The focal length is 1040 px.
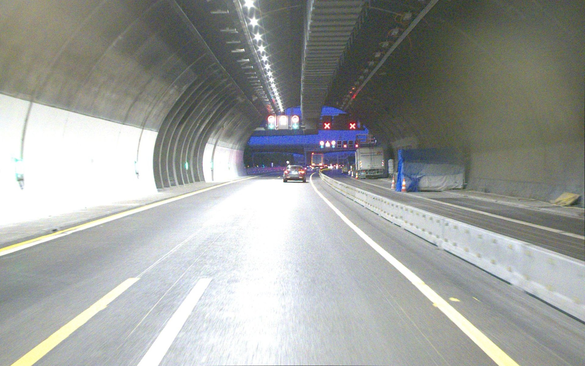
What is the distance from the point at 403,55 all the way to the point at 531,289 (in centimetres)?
4512

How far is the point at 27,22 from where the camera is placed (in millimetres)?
21942

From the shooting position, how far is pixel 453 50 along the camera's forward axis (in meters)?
47.0

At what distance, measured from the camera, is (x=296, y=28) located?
50.1 metres

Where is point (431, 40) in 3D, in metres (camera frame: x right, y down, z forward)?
(6.44, -6.28, 47.68)

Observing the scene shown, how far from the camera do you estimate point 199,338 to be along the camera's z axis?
9187mm

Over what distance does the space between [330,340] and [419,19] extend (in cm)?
3561

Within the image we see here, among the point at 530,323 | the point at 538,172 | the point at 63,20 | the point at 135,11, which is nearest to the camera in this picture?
the point at 530,323

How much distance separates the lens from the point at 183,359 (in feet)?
26.9

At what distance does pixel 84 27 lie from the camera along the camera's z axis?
84.9 ft

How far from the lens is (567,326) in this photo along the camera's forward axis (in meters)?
9.76

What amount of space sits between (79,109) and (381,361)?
2417 centimetres

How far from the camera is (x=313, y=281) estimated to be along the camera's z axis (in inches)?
533

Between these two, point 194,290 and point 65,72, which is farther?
point 65,72

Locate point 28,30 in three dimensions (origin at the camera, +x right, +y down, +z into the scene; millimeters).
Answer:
(-5542, -3130, 22080)

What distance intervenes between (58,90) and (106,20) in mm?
2253

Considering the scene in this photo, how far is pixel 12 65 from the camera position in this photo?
22.6m

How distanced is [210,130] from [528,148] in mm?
33558

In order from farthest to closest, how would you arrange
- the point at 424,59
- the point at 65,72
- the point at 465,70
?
the point at 424,59
the point at 465,70
the point at 65,72

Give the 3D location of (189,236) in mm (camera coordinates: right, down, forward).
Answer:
(-2081, 1168, 21582)

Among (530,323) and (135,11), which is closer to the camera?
(530,323)

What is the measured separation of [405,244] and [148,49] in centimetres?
1784

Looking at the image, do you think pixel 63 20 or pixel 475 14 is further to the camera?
pixel 475 14
